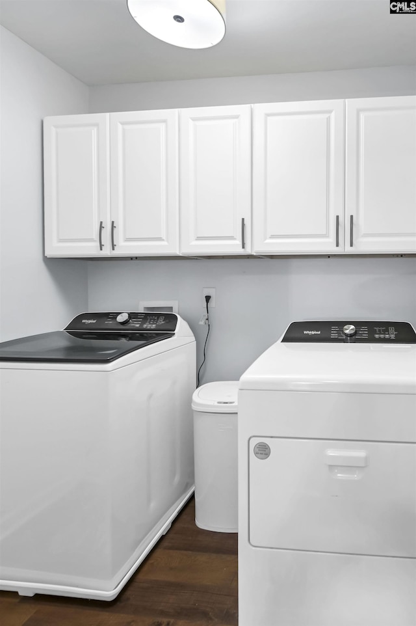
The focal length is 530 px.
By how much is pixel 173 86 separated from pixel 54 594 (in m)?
2.61

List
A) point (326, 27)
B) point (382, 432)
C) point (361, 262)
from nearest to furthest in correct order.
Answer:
point (382, 432), point (326, 27), point (361, 262)

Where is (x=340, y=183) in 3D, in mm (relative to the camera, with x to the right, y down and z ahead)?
(623, -607, 2510)

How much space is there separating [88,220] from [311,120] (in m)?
1.21

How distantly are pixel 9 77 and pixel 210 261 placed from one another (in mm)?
1367

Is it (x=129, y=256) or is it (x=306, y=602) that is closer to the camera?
(x=306, y=602)

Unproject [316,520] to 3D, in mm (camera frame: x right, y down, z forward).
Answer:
(327, 622, 1602)

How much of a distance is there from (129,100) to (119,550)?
241 centimetres

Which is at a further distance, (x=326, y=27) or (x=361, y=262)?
(x=361, y=262)

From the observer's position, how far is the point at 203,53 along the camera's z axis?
2672mm

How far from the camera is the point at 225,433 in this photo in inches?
98.7

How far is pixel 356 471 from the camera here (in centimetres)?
157

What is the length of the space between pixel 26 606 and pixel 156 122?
2177mm

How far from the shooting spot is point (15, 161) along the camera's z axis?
252cm

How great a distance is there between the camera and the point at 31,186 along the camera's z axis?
2660 mm

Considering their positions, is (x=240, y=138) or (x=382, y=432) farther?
(x=240, y=138)

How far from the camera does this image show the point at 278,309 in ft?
9.85

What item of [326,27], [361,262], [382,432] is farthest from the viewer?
[361,262]

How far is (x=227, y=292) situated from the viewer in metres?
3.06

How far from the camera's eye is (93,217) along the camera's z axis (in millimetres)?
2729

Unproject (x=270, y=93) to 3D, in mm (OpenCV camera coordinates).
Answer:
(349, -1219, 2963)

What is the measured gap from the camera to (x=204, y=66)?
2840mm

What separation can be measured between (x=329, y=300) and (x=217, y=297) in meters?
0.63
